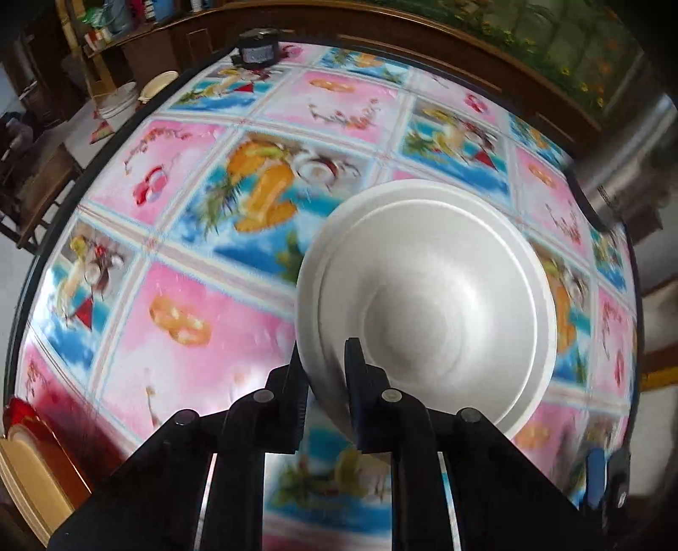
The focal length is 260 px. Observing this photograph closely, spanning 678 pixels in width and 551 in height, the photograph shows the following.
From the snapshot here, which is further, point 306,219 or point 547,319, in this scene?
point 306,219

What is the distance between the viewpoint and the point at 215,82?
0.832 feet

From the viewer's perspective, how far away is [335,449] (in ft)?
0.438

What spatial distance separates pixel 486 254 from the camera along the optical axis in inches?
5.65

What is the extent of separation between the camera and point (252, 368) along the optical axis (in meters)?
0.148

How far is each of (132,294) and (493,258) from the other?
254mm

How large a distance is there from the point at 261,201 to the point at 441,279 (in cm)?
13.9

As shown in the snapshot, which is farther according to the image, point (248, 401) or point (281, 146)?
point (281, 146)

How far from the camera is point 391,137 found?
0.724 ft

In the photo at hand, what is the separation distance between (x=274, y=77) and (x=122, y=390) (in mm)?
366

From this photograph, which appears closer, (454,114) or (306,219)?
(306,219)

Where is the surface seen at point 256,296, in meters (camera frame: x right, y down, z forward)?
(-0.045, 0.012, 0.163)

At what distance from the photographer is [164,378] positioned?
0.140 m

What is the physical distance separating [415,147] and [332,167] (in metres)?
0.090

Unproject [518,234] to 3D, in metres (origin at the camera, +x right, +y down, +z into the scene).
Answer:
(0.120, -0.027, 0.129)

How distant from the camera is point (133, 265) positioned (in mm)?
165

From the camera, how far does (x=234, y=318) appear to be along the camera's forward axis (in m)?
0.157

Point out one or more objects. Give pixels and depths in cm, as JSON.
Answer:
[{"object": "white bowl", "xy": [428, 305], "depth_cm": 15.5}, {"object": "patterned tablecloth", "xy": [203, 305], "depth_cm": 15.9}]
